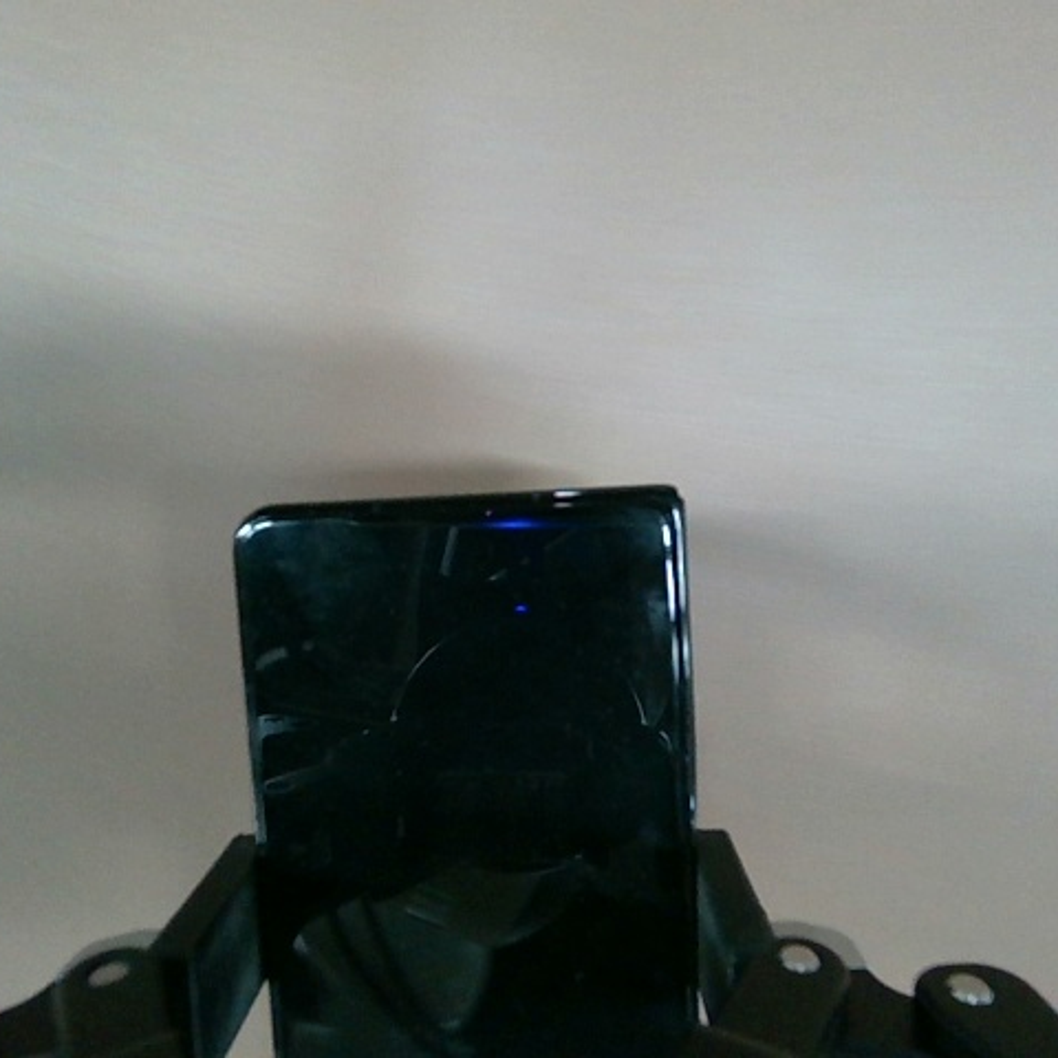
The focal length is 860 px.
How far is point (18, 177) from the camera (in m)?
0.164
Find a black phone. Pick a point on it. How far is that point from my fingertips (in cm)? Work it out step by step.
Where the fingertips would meet: at (484, 861), depth ≈ 16.4 cm
Black phone: at (466, 662), depth ≈ 13.3 cm
Ahead = object depth − fingertip depth = 13.3 − 16.4 = -3.1 cm
Right of the fingertips ≈ -0.1 cm
Down from the fingertips ≈ -4.3 cm
Total distance = √(ahead² + right² + down²) = √((-3.1)² + (-0.1)² + (-4.3)²) = 5.3 cm
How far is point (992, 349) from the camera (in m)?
0.183
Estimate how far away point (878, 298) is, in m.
0.179
